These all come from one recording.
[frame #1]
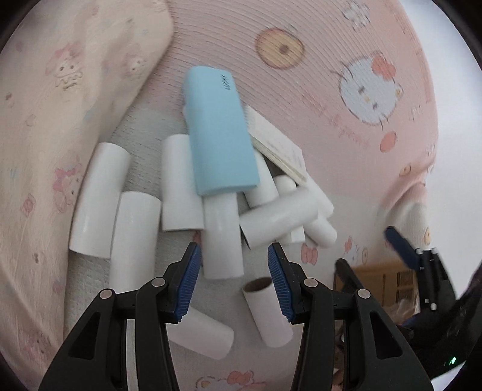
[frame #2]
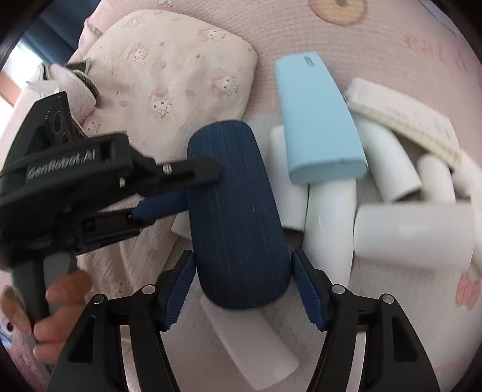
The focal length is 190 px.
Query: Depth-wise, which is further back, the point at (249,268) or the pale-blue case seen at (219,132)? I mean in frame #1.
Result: The point at (249,268)
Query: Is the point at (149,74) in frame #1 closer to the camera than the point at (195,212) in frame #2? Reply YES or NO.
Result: NO
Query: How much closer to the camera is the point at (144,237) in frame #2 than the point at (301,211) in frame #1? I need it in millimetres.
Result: 46 mm
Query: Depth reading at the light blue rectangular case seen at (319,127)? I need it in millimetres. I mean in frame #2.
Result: 120 mm
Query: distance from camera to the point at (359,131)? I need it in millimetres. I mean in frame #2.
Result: 140 mm
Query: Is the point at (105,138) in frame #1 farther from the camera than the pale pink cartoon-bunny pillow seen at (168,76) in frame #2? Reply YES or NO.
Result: NO
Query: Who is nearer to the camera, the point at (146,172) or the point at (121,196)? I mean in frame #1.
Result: The point at (121,196)
